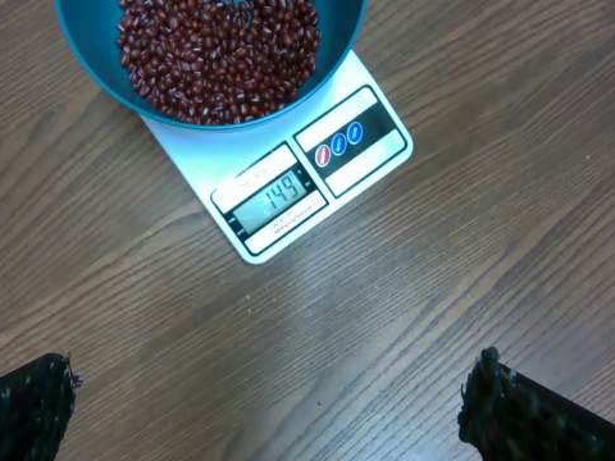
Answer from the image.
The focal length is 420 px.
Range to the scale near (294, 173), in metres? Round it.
0.30 m from the camera.
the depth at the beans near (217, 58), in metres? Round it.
The camera is 0.26 m from the beans near (217, 58).
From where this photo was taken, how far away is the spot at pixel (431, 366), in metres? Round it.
About 0.32 m from the camera.
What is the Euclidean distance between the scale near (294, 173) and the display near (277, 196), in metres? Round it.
It's about 0.02 m.
